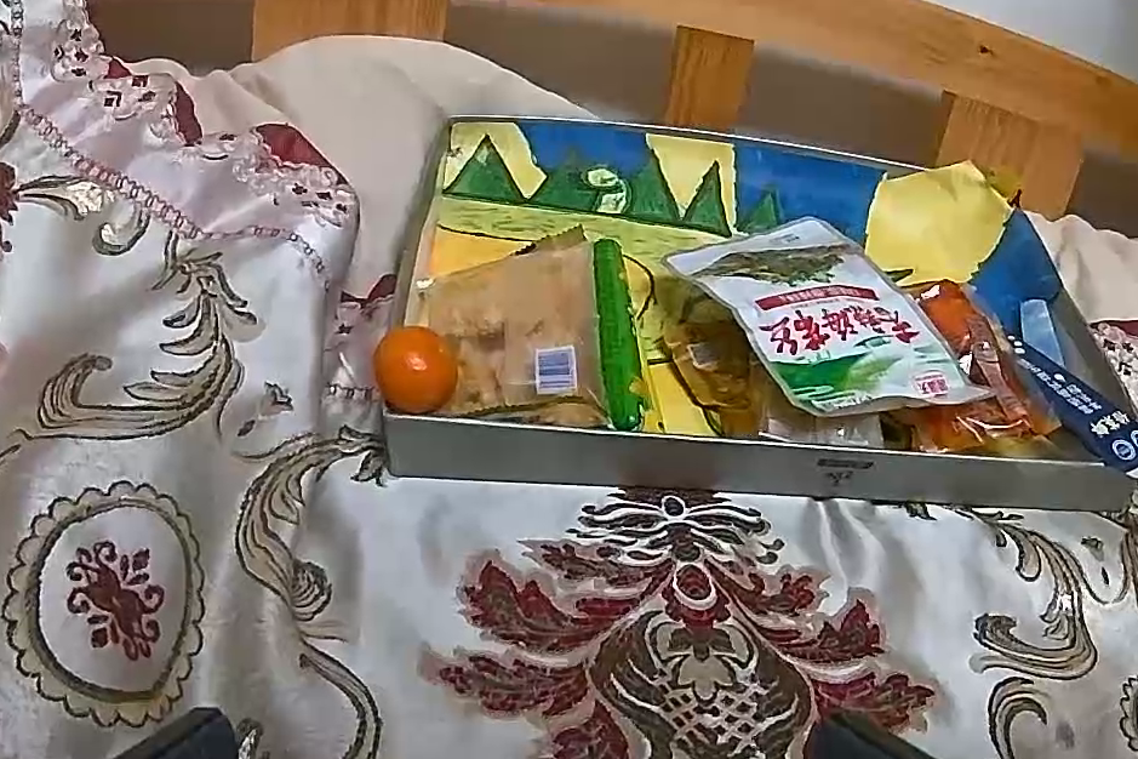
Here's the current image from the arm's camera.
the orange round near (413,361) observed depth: 32 centimetres
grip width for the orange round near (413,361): 3 centimetres
